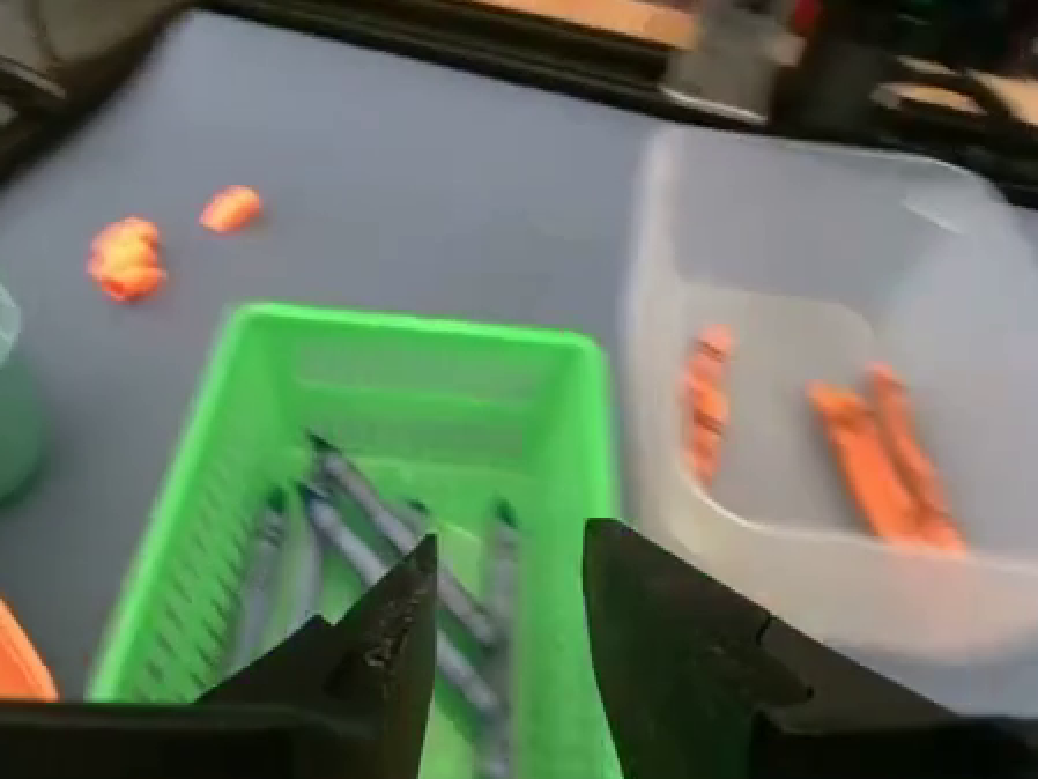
Query: In a frame centered on the grey crayon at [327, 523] with image x pointing right, is the x coordinate of the orange stub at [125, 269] positive or negative?
Result: negative
Query: From this camera angle, which side of the grey crayon should you avoid searching to find the orange stub: left or right?
Result: right
Query: If you rotated this photo by 180 degrees, would the grey crayon be the higher of the two, compared with the orange stub?
Result: yes
